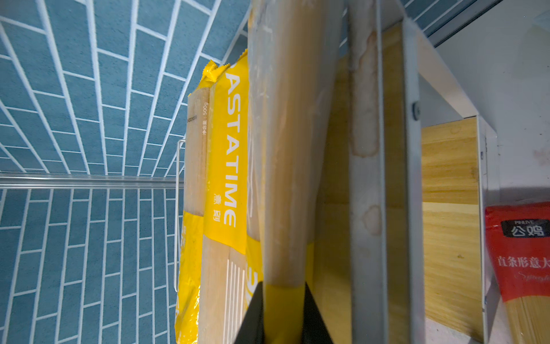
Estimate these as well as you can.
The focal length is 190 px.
- Find the distance between point [134, 108] and the camera. Reply in plain English.
- Approximately 38.0 centimeters.
- Find the distance between point [208, 41] and the camera. Reply in plain English.
- Approximately 28.9 centimeters.
- Find the distance between point [183, 110] and the camera. Reply in plain English.
- Approximately 41.3 centimeters.
- Find the distance between point [147, 136] and the camera. Reply in plain English.
- Approximately 47.1 centimeters.
- Find the distance between point [175, 85] and the camera. Reply in plain English.
- Approximately 35.0 centimeters.
- Find the distance between point [133, 182] and the camera. Reply in plain English.
- Approximately 65.7 centimeters.
- Point [142, 57] — depth? Reply in plain English.
- Depth: 29.0 centimeters.
